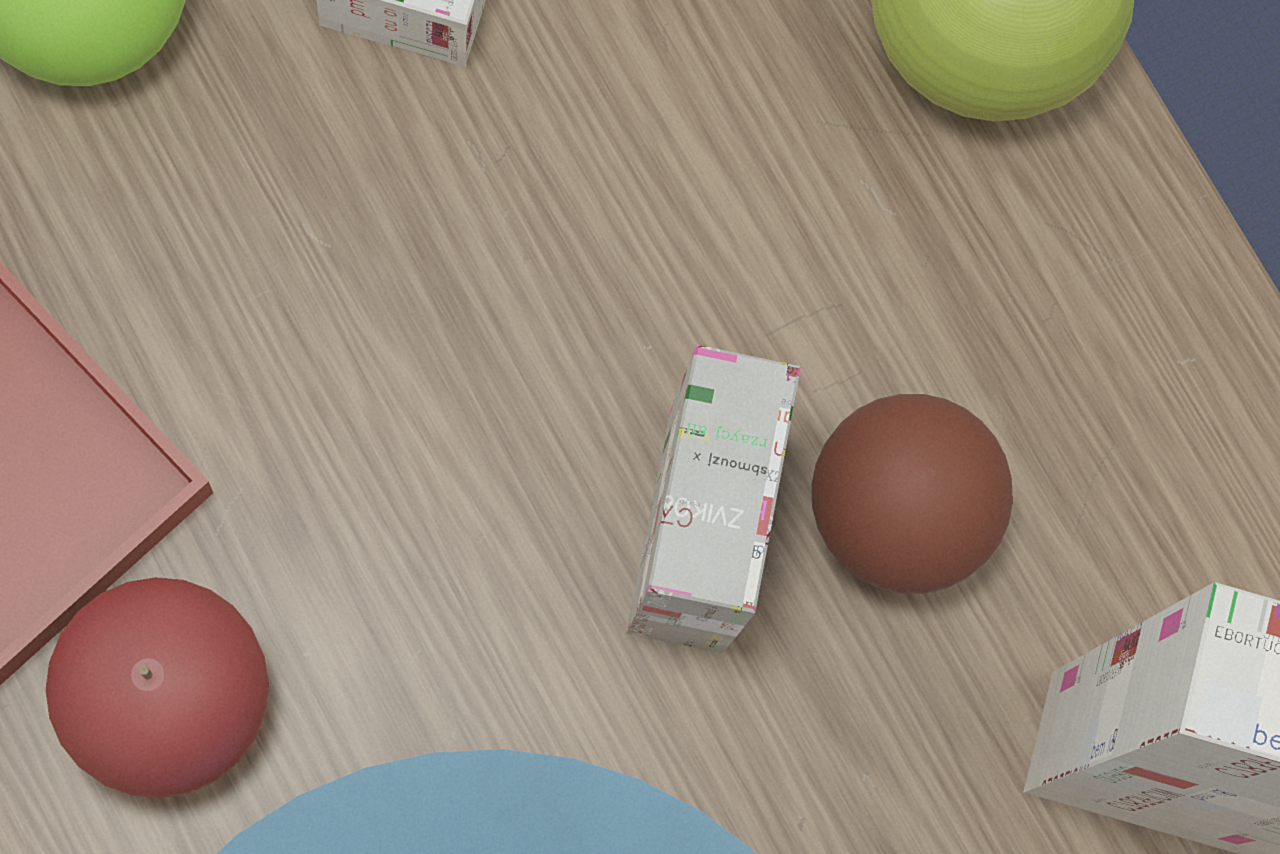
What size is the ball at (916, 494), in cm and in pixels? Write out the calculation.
Real size ≈ 5.5 cm
Opposite edges: (812, 494), (1012, 494)
Size in the image = 1012 − 812 = 200 px
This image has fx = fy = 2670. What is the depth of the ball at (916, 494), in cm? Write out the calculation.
Depth = focal length × real size / size in the image = 2670 × 5.5 / 200 = 73.4 cm
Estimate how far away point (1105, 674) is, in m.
0.70
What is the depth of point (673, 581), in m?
0.69
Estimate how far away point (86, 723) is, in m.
0.70
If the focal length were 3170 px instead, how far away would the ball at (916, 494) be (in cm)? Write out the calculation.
Depth = focal length × real size / size in the image = 3170 × 5.5 / 200 = 87.2 cm
